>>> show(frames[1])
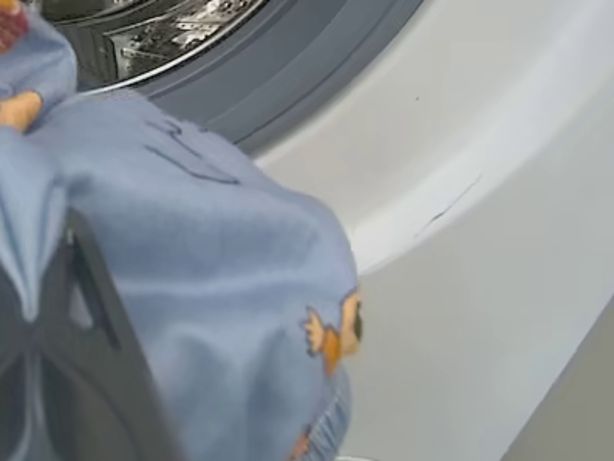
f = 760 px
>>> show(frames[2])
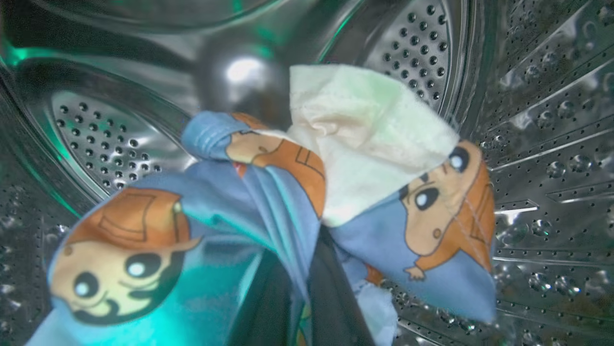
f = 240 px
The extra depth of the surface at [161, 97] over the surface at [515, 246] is 2 inches.
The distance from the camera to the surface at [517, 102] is 9 inches.
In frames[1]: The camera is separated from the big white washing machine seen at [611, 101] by 14 inches.
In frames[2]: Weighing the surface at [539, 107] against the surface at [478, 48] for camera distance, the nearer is the surface at [539, 107].
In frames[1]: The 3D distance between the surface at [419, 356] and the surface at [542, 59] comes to 7 inches.
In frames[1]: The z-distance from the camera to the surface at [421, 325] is 17 inches.
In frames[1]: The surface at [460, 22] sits 13 inches from the camera.
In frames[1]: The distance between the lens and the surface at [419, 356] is 18 inches.
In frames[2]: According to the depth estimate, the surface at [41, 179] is 10 inches from the camera.
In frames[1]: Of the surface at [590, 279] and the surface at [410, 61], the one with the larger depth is the surface at [590, 279].
